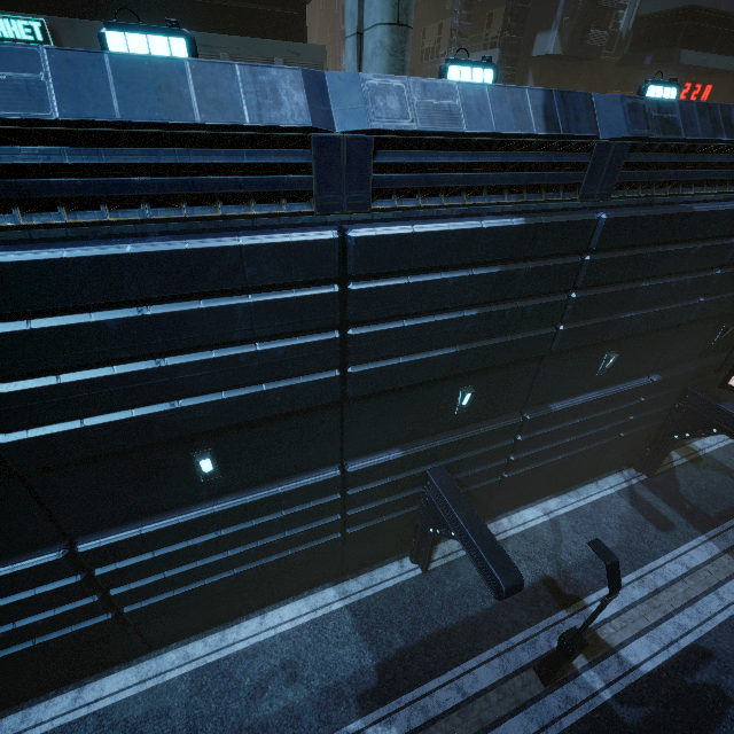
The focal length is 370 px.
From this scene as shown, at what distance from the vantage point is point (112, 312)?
18.0 feet

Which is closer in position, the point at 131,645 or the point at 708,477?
the point at 131,645

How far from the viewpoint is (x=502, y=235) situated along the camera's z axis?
7.38 metres

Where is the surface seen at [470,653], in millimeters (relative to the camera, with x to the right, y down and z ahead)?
(3199, 8820, 11312)

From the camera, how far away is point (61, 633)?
879 cm

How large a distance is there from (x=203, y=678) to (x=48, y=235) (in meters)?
12.1

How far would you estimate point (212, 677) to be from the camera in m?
10.6

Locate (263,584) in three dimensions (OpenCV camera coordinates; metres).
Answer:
(-3.20, 6.69, 11.30)

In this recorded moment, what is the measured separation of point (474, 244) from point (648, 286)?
6.41 meters

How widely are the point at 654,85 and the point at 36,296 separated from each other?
1388cm

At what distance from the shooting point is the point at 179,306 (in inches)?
228

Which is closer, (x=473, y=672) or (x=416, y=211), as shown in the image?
(x=416, y=211)

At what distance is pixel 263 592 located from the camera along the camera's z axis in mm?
11555

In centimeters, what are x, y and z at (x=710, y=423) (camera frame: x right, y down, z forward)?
(1341, 222, 1433)

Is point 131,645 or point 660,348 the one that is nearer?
point 131,645

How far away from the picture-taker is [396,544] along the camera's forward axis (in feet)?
43.2

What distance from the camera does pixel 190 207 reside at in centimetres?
553

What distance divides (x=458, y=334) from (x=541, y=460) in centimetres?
792

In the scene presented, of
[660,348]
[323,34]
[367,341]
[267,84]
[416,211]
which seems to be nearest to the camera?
[267,84]

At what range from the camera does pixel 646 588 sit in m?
13.1

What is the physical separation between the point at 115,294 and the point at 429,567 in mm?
13084

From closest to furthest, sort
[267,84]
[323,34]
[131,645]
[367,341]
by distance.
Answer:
[267,84]
[367,341]
[131,645]
[323,34]

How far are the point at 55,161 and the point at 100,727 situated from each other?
13459 millimetres
